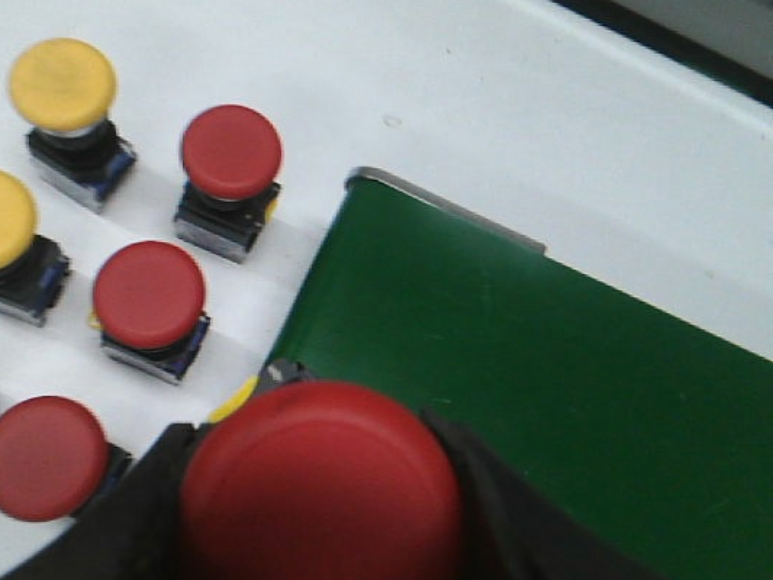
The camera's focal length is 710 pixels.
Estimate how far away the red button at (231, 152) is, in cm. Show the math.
Actual size ≈ 3.6 cm
Endpoints: (182, 152), (280, 152)
Size in pixels = 280 − 182 = 98 px
Distance from the camera = focal length × actual size / size in pixels = 710 × 3.6 / 98 = 26.1 cm
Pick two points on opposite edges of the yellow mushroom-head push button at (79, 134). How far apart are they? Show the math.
Actual size ≈ 7.2 cm
Endpoints: (46, 39), (104, 202)
Size in pixels = √((104 − 46)² + (202 − 39)²) = 173 px
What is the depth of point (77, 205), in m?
0.325
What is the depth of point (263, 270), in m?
0.329
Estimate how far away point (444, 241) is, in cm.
27.0
